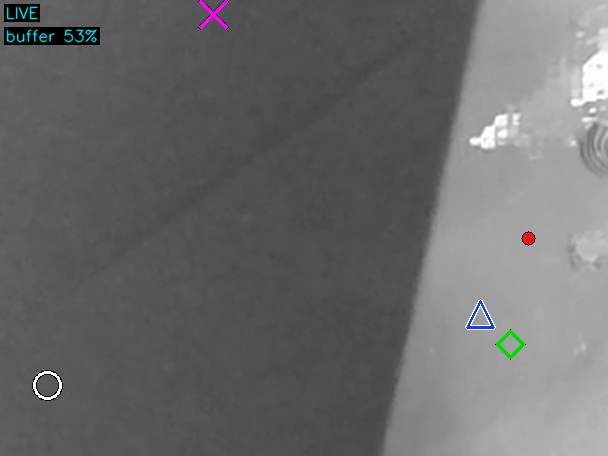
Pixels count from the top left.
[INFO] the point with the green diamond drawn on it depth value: 4 in
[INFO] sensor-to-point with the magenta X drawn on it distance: 4 in
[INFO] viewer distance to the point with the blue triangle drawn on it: 4 in
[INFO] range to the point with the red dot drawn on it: 4 in
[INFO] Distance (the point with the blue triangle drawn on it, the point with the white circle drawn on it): 2 in
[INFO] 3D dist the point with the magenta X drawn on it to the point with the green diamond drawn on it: 2 in
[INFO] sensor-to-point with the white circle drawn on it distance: 4 in
